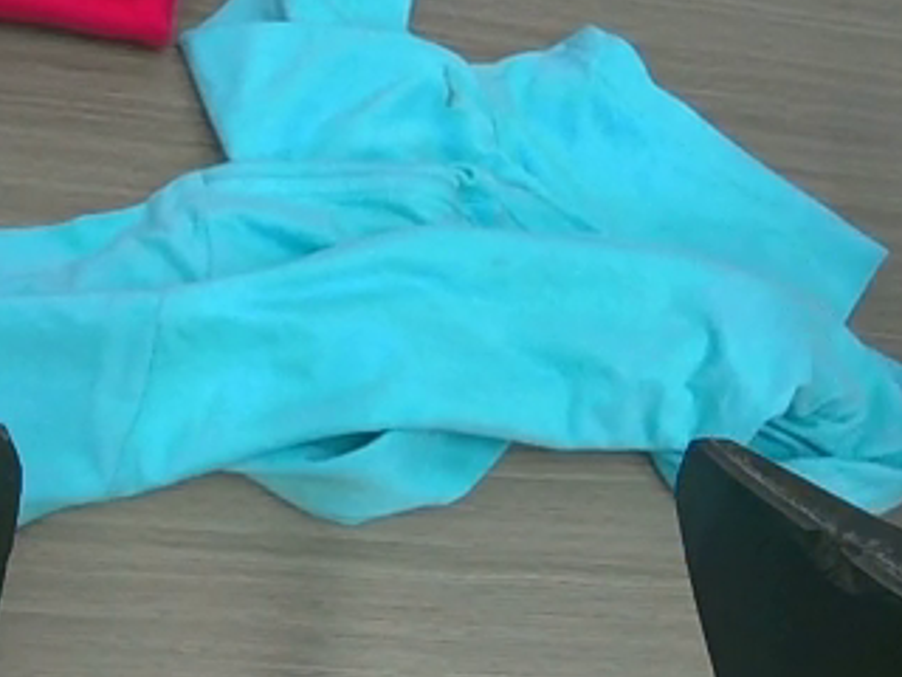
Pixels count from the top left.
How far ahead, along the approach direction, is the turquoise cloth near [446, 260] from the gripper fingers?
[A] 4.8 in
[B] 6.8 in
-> [B] 6.8 in
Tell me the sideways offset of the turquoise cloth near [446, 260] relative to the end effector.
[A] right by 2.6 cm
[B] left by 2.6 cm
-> [A] right by 2.6 cm
